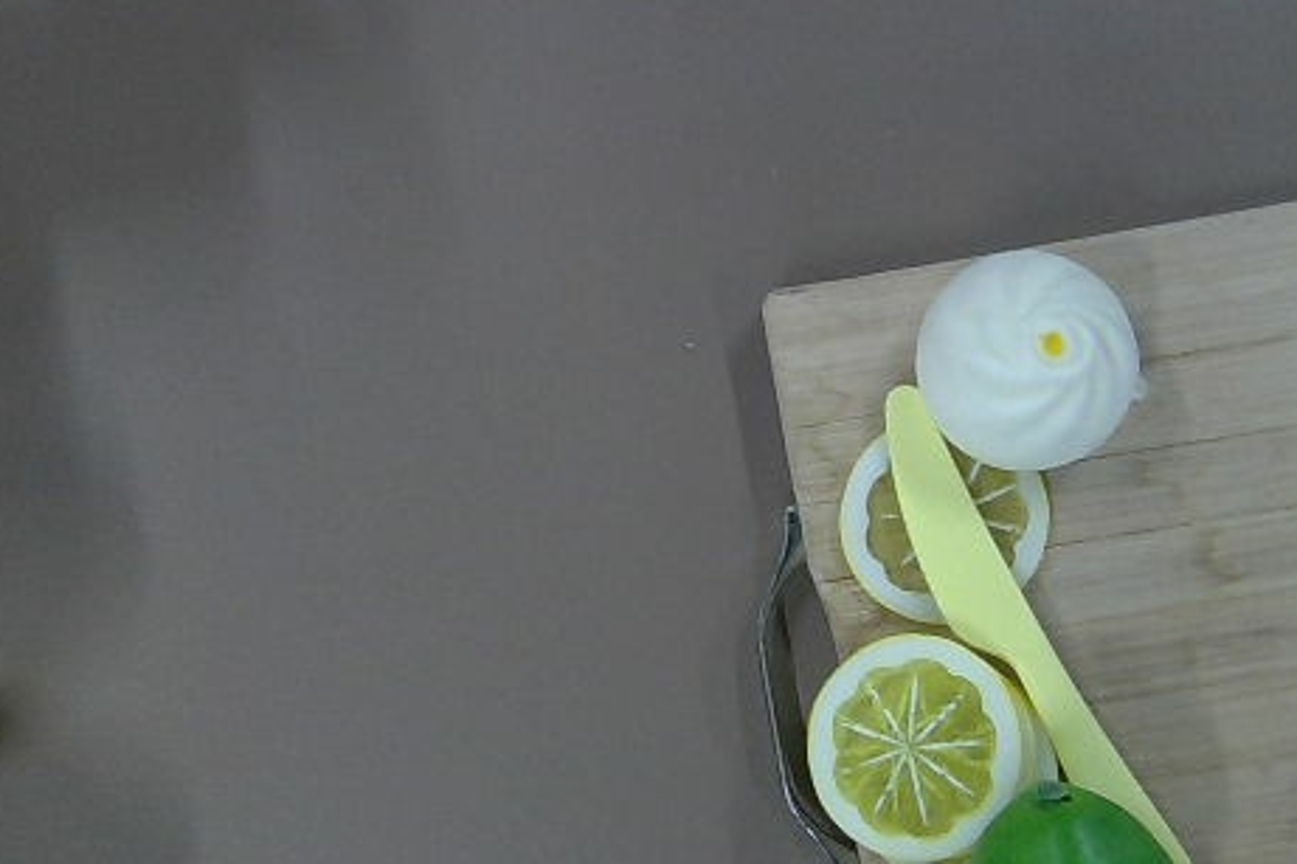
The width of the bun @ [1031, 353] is two inches.
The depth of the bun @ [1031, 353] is thirteen inches.
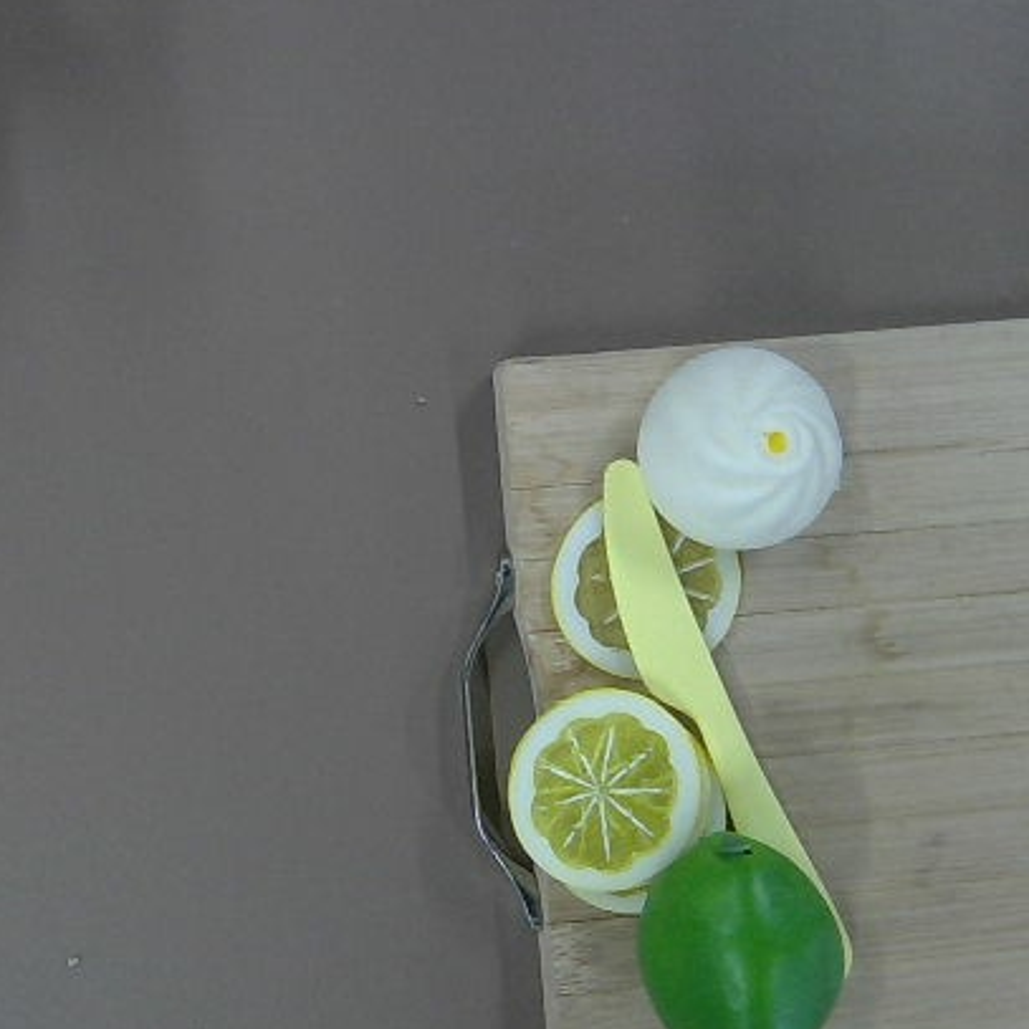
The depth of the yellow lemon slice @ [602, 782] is thirteen inches.
